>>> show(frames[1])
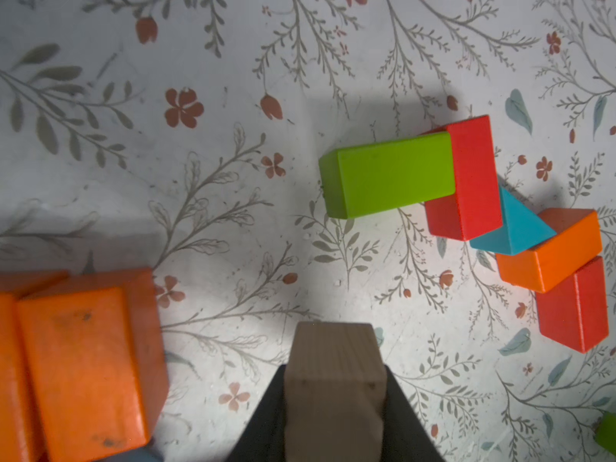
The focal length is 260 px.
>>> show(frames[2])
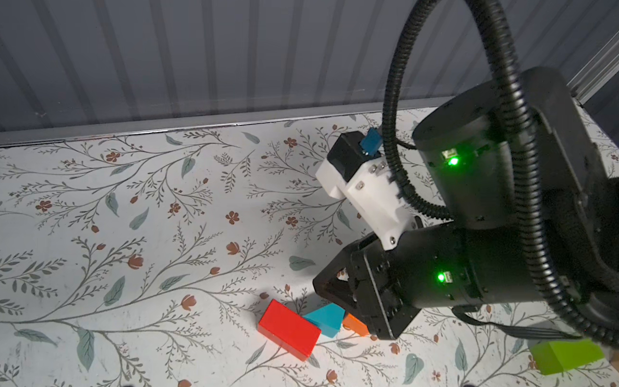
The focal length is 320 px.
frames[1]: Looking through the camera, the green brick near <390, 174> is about 116 millimetres away.
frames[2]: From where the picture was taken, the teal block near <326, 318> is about 321 millimetres away.
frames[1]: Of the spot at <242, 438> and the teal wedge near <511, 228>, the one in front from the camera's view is the spot at <242, 438>.
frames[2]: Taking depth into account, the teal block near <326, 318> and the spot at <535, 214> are 225 millimetres apart.
